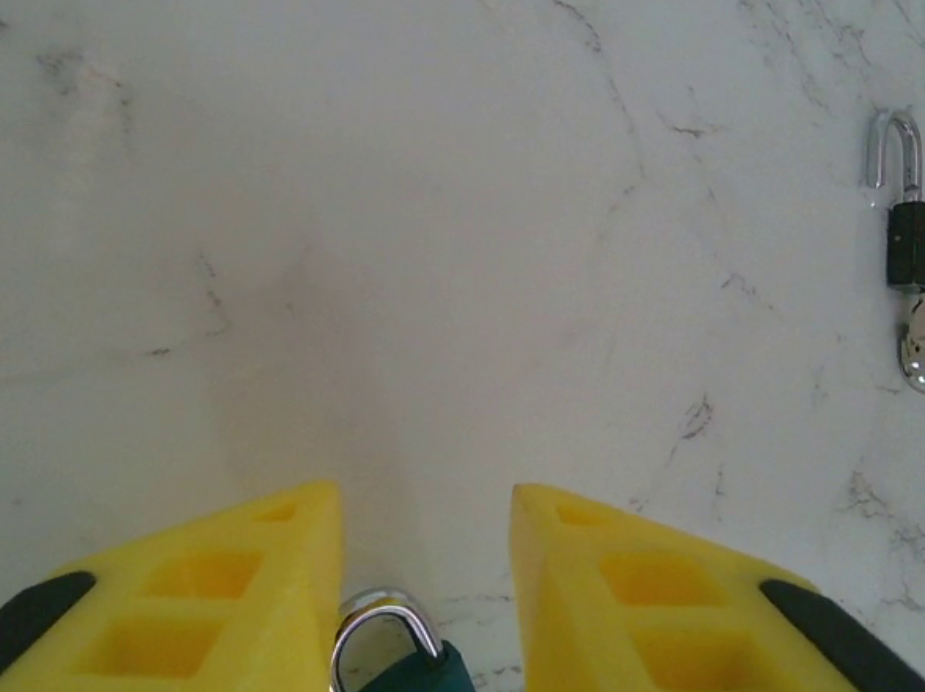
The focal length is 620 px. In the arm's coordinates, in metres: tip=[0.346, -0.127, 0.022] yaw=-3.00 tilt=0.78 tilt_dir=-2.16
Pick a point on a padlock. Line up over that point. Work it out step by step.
Padlock: pixel (432, 675)
Going straight down, the gripper lands at: (386, 497)
Offset right in the image ≈ 0.005 m
Offset up in the image ≈ -0.029 m
Image right, in the arm's axes = (cos(yaw), sin(yaw)) = (cos(-3.00), sin(-3.00)) = (-0.990, -0.141)
Image up, in the arm's axes = (-sin(yaw), cos(yaw)) = (0.141, -0.990)
Move = offset right × image right + offset up × image up = 0.005 × (-0.990, -0.141) + (-0.029) × (0.141, -0.990) = (-0.009, 0.028) m
New position = tip + move = (0.346, -0.127) + (-0.009, 0.028) = (0.337, -0.099) m
Distance to move = √((-0.009)² + 0.028²) = 0.029 m
Already lined up (within 0.02 m)? 0.029 ≥ 0.02, so no
